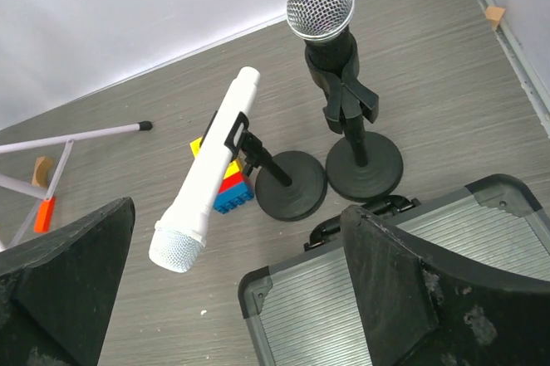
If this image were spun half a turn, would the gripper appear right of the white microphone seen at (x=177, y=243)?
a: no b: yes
a

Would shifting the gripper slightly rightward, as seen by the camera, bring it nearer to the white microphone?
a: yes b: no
b

